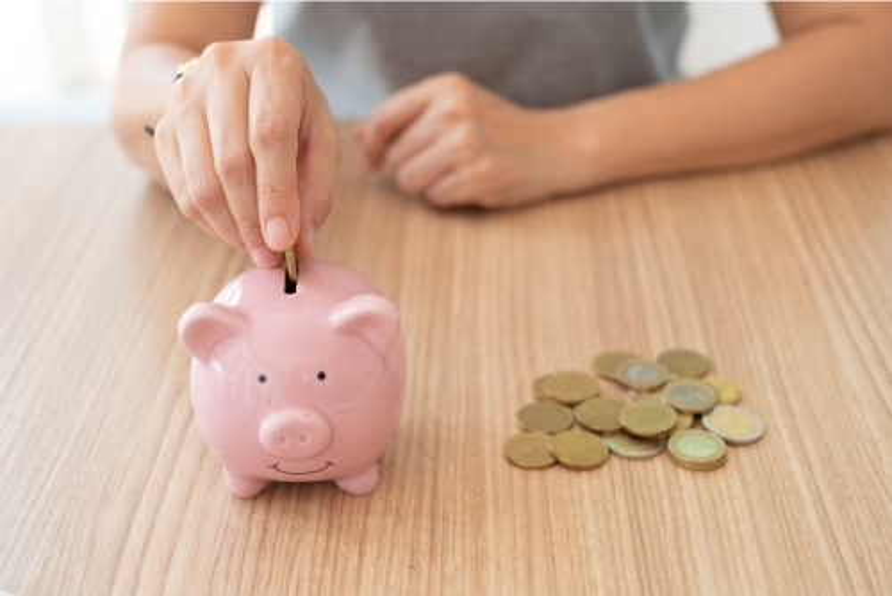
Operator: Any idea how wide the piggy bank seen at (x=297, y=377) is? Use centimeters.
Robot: 8.1
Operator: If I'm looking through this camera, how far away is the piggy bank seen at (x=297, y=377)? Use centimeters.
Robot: 63.0
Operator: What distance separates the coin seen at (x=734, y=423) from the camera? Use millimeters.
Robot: 695
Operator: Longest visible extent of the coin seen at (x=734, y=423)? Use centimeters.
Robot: 2.6
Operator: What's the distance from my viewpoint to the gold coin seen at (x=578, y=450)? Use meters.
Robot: 0.682
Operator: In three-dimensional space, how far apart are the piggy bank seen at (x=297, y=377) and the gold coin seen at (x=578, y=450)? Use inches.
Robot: 4.9
